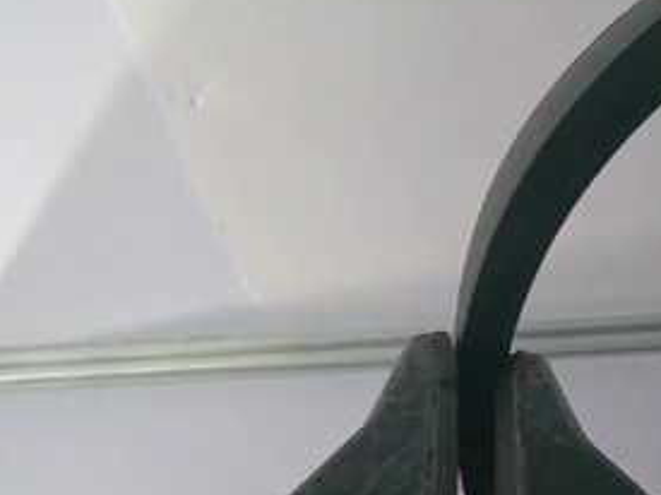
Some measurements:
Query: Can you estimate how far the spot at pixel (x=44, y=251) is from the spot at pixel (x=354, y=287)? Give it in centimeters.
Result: 25.9 cm
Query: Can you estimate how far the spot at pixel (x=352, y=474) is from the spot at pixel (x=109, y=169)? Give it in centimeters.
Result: 73.3 cm
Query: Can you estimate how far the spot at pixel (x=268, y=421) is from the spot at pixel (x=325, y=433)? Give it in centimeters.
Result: 5.7 cm
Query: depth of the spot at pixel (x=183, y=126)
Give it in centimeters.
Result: 75.8 cm
